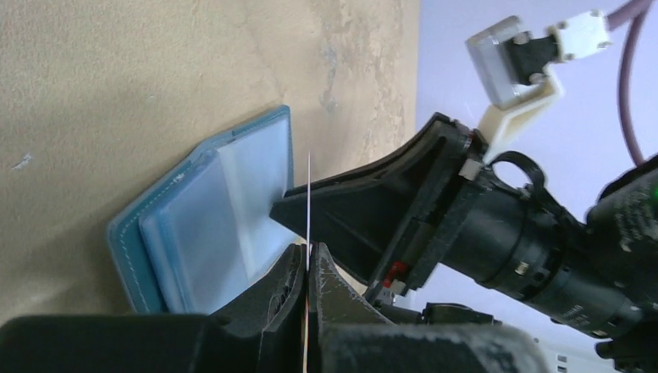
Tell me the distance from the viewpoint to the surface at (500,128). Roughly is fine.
18 cm
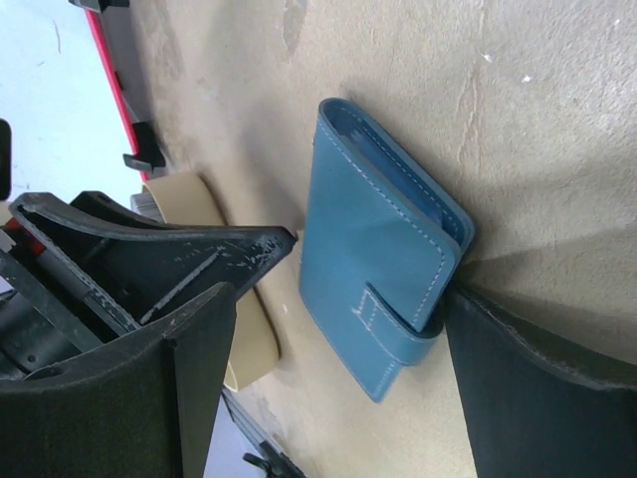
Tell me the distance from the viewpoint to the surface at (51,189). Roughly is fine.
54 cm
